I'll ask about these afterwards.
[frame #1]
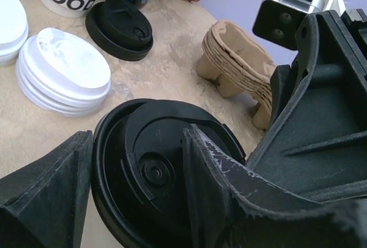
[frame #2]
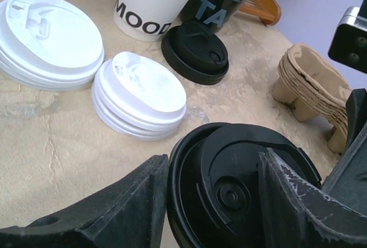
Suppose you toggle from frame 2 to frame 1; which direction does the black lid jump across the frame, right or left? left
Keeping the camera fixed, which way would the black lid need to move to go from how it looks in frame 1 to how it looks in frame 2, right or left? right
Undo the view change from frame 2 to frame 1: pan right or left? left
